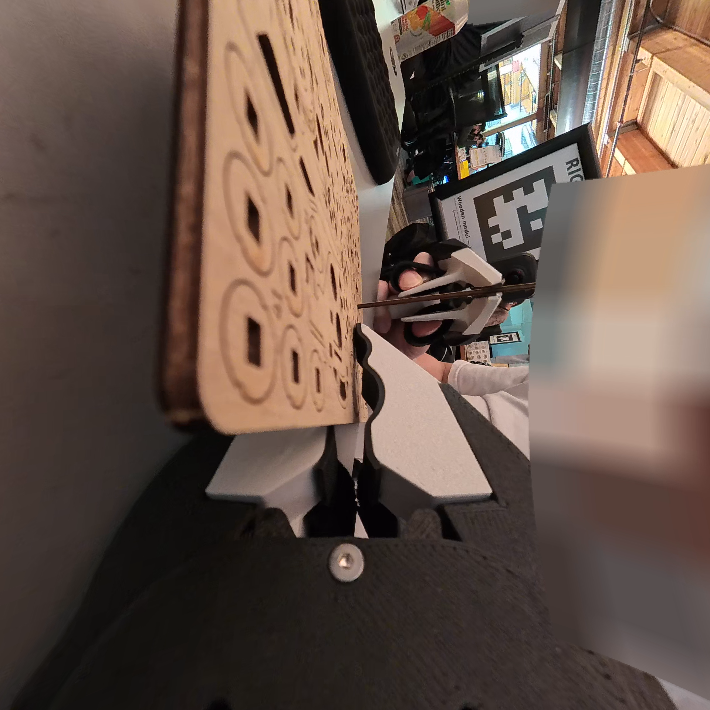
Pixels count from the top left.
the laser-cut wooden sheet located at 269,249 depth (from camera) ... 52 mm
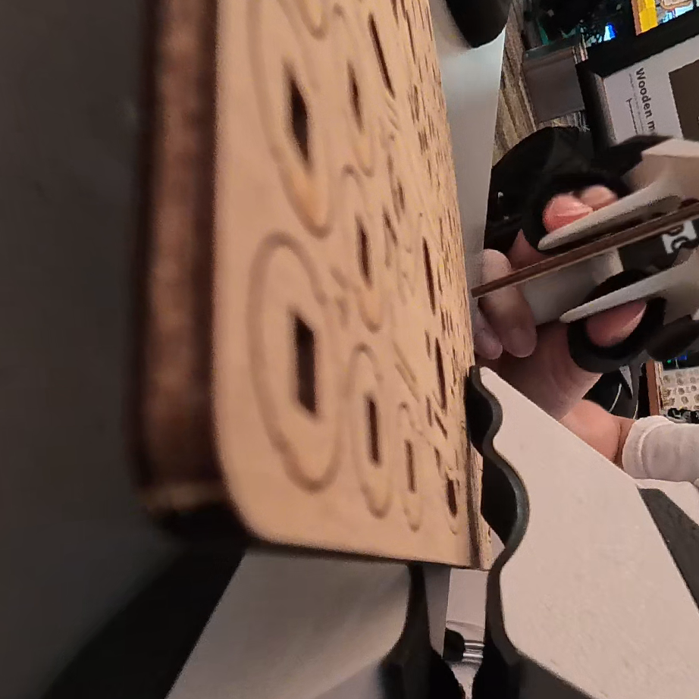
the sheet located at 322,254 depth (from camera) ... 55 mm
